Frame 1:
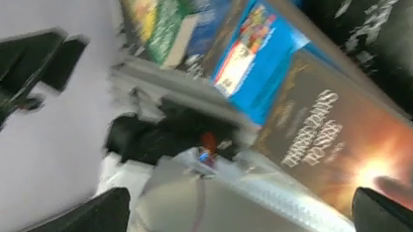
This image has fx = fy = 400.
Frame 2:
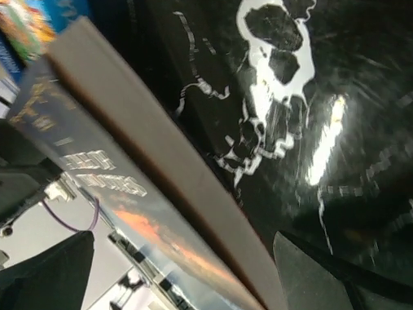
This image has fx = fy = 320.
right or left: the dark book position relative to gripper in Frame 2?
Left.
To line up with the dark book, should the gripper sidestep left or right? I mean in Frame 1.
Right.
